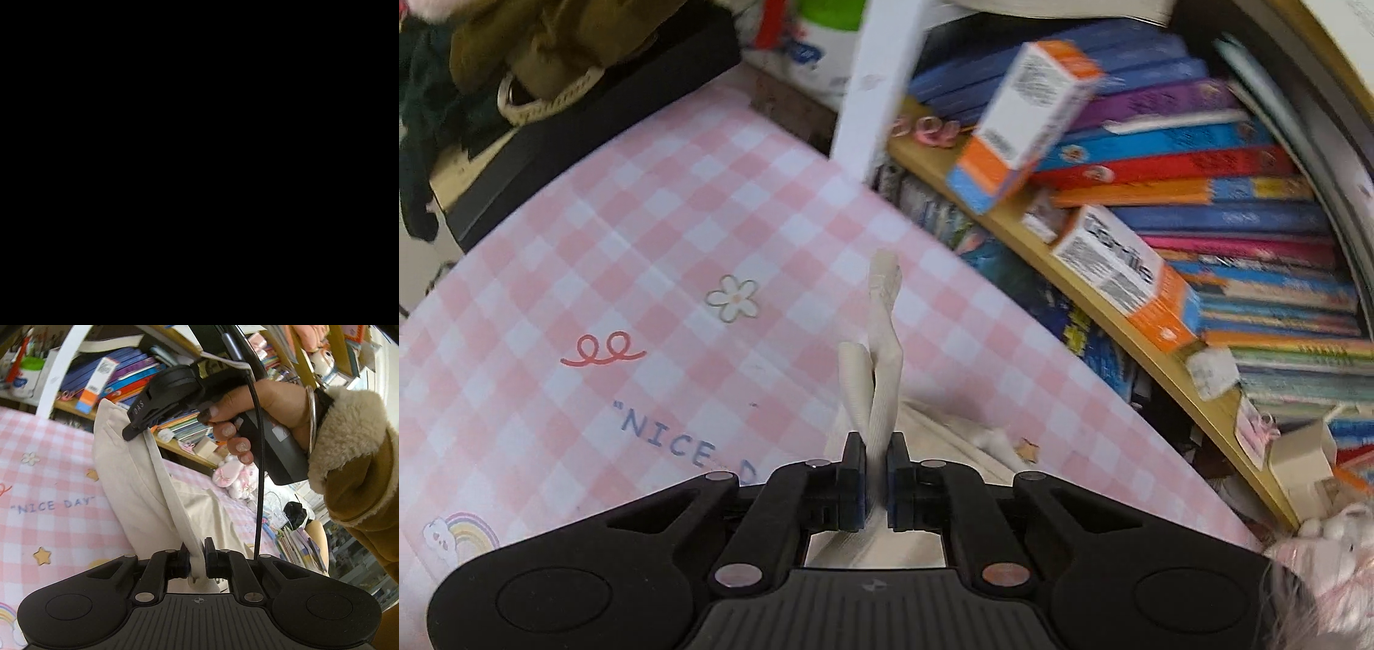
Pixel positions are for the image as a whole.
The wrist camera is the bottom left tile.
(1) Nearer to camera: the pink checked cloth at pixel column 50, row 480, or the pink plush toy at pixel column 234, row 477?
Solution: the pink checked cloth
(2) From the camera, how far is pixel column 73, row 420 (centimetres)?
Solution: 41.4 centimetres
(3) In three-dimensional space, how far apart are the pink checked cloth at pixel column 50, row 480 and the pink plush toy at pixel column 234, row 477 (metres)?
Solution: 0.603 metres
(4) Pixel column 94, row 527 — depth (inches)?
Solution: 10.5 inches
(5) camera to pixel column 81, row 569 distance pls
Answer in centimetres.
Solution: 20.5 centimetres
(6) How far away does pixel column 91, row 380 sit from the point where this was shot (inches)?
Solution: 12.5 inches
